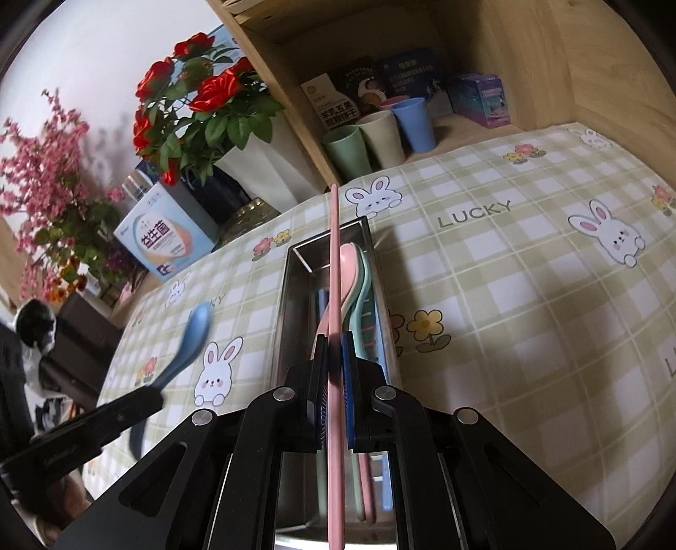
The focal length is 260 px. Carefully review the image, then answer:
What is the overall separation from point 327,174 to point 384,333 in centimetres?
32.3

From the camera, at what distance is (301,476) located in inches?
6.17

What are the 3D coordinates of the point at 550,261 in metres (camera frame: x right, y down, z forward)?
(0.191, -0.017, 0.172)

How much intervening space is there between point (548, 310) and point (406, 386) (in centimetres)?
12.7

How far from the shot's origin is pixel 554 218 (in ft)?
0.635

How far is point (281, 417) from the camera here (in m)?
0.070

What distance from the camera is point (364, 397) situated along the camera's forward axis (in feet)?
0.259

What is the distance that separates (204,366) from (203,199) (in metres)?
0.517

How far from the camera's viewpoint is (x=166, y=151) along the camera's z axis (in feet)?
0.930

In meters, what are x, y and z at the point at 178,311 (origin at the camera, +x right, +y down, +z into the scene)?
(-0.300, 0.058, 0.439)

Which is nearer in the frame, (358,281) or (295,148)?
(358,281)

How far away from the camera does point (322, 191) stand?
1.586 feet

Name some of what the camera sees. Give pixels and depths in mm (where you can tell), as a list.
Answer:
- checked bunny tablecloth [527, 296]: 167 mm
- thin pink chopstick [334, 262]
- mint-green spoon [356, 323]: 210 mm
- steel tray [292, 296]: 256 mm
- blue spoon [190, 338]
- blue-and-white box [164, 240]: 595 mm

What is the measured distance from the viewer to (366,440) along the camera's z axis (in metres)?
0.065

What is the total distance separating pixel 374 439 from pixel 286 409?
0.092 feet

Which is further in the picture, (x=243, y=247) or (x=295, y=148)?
(x=243, y=247)

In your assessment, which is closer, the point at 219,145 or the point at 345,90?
the point at 219,145

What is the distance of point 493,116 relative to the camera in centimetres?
38.7
